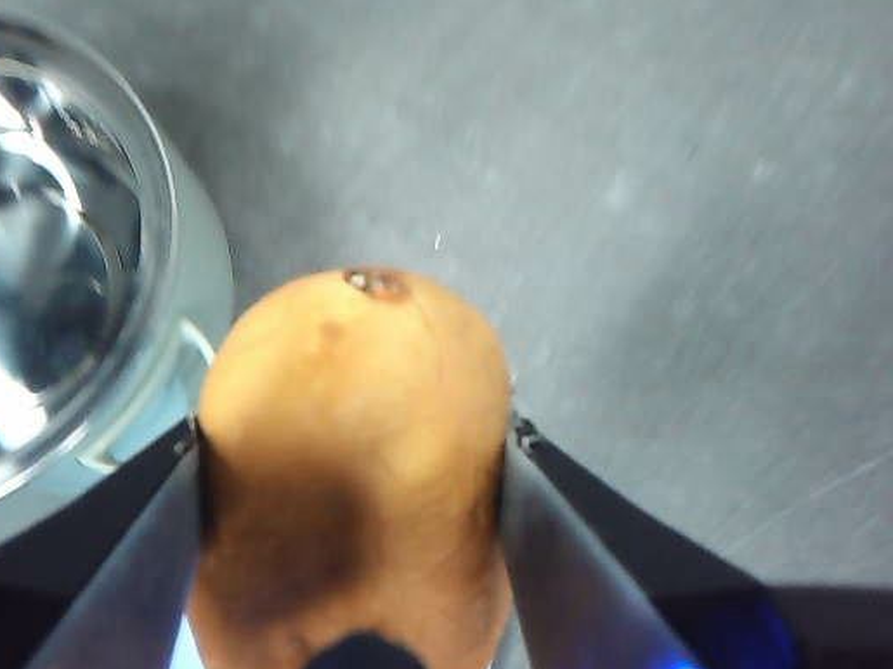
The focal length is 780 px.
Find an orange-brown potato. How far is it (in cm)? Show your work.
Location: (356, 399)
Edges: (205, 485), (496, 485)
Span in pixels = 496 - 205 = 291 px
Actual span: about 4.3 cm
Distance = focal length * actual span / span in pixels = 780 * 4.3 / 291 = 11.5 cm
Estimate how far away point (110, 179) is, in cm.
43.6
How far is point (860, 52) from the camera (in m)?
0.482
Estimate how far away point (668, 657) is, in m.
0.075
